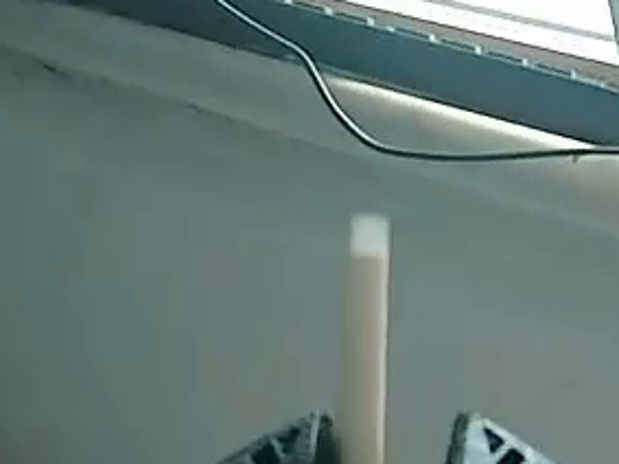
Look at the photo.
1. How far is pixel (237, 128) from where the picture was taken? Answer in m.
About 0.463 m.
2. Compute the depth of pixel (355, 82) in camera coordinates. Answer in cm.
About 39.3 cm.
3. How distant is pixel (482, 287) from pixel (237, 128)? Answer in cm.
About 14.1 cm.
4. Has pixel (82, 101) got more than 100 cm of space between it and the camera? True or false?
False.
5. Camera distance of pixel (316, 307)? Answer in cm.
About 44.5 cm.
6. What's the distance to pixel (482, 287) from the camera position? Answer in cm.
About 40.0 cm.
